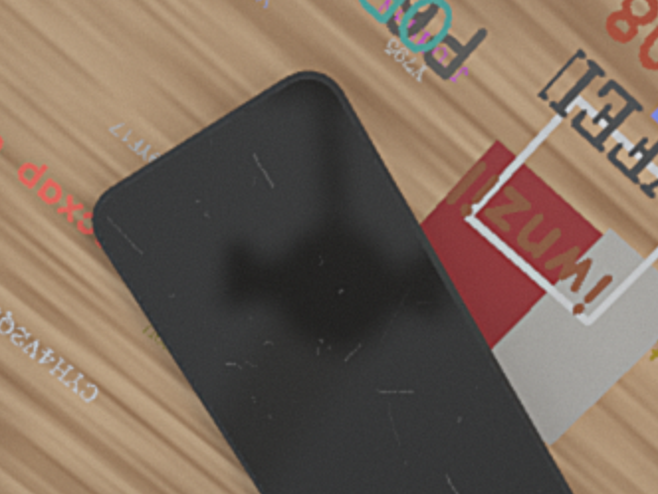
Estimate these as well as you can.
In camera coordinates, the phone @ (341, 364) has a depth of 26.3 cm.
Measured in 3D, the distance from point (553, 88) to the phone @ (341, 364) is 8.8 cm.
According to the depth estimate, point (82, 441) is 27.5 cm from the camera.
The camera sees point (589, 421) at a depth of 27.5 cm.
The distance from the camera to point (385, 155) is 26.2 cm.
